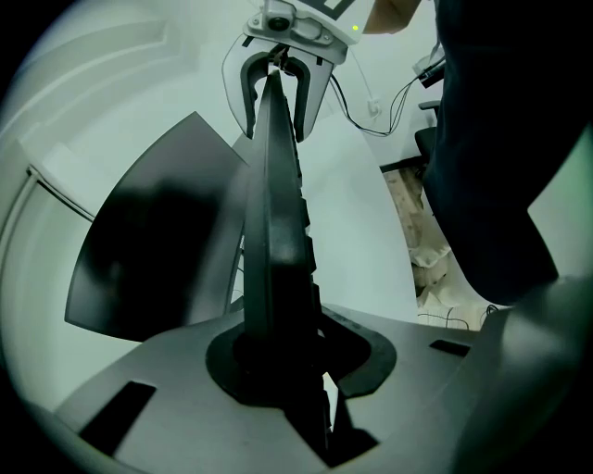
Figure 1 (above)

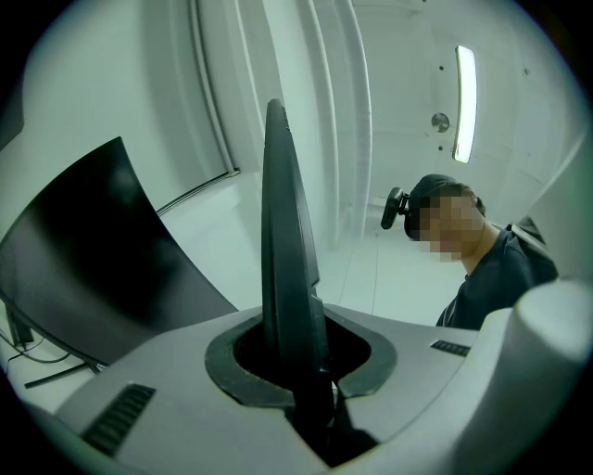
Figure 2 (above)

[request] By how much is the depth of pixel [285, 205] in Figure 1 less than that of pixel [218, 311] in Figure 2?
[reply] 302 mm
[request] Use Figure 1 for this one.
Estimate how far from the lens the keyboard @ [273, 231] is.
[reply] roughly 76 mm
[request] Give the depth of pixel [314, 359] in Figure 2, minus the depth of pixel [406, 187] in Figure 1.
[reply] -1211 mm
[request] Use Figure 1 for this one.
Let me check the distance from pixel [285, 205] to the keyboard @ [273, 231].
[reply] roughly 18 mm
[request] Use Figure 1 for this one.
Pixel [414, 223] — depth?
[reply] roughly 1089 mm
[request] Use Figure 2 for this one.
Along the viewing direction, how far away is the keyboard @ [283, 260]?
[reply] roughly 79 mm
